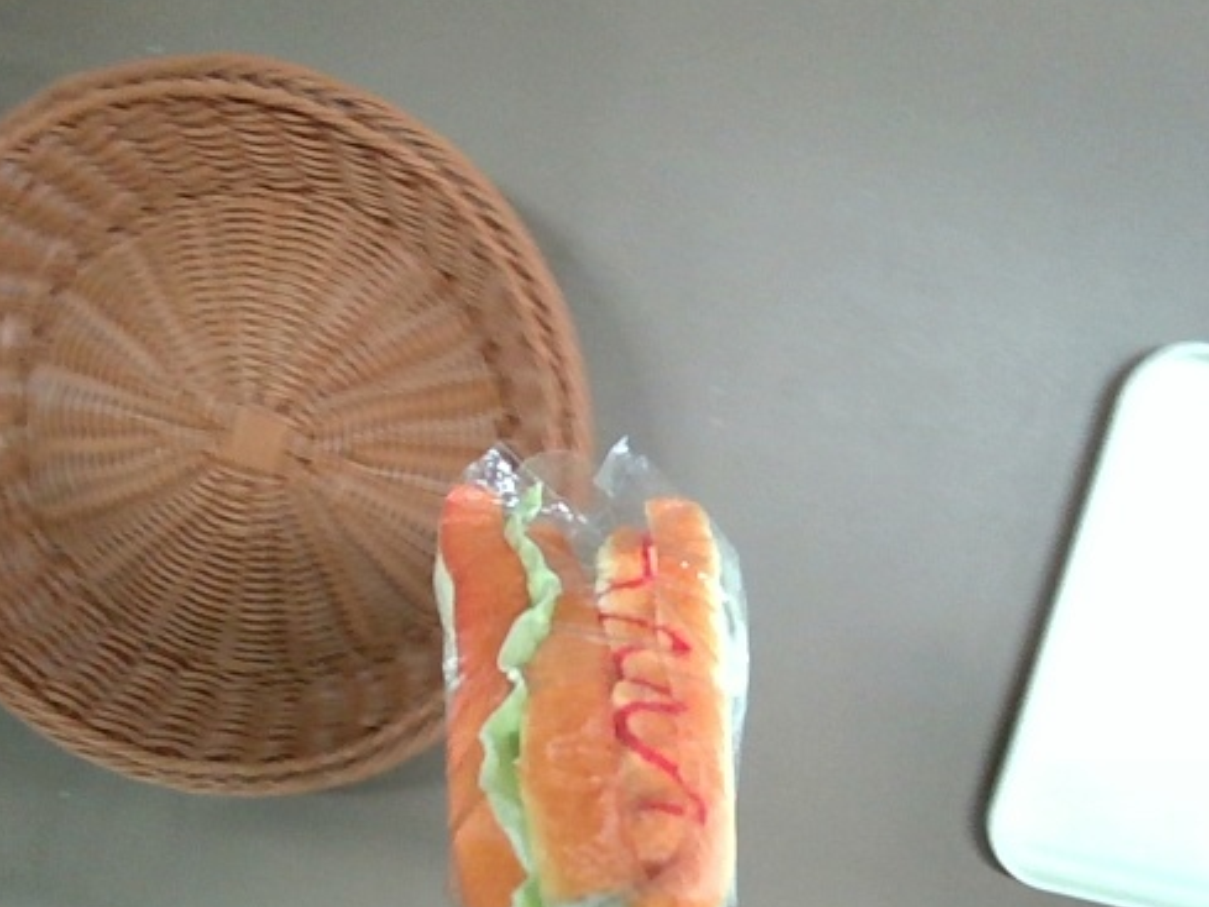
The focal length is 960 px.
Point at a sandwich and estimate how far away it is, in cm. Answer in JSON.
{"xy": [592, 727], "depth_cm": 12.2}
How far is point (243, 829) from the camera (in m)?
0.460
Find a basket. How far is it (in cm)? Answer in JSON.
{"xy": [189, 416], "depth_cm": 41.6}
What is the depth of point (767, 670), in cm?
45.5
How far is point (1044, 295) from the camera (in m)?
0.433
